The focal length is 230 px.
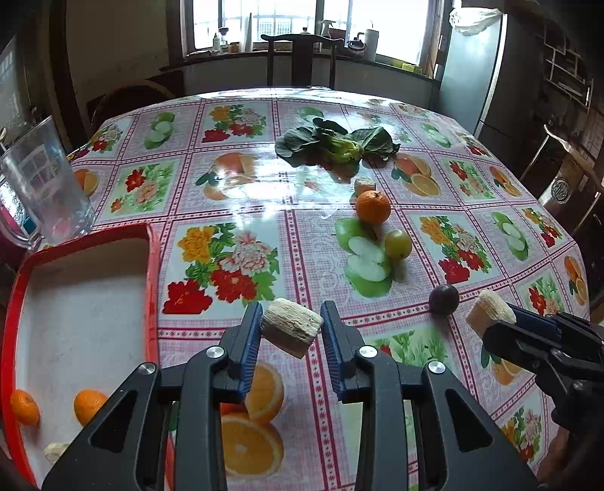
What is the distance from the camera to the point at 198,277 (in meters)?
0.177

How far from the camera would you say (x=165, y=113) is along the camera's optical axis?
30.6cm

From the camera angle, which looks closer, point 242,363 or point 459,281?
point 242,363

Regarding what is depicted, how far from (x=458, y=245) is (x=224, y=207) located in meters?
0.261

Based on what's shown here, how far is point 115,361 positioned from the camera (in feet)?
0.400

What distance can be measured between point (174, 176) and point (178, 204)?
0.055 meters

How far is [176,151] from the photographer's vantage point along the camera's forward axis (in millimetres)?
281

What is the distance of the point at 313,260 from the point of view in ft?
0.633

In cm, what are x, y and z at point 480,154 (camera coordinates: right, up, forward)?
(40.4, 19.9, 34.1)

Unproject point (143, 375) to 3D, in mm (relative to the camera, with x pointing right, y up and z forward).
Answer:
(-51, -45, 60)

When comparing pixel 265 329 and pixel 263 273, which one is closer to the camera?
pixel 265 329

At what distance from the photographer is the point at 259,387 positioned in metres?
0.128

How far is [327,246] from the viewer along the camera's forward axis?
0.666 feet

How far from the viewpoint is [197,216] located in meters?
0.220

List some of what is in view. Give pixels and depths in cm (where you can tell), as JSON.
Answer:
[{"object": "red tray", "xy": [151, 287], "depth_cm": 13.9}, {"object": "metal cabinet", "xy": [469, 69]}, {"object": "green round fruit", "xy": [397, 244], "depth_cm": 18.4}, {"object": "dark purple fruit", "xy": [444, 299], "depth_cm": 15.0}, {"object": "clear plastic jug", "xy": [45, 181]}, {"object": "chair", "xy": [300, 57], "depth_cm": 98.6}]

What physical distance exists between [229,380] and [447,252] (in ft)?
0.770

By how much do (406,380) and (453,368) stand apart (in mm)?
120

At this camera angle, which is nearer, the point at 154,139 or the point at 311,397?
the point at 311,397
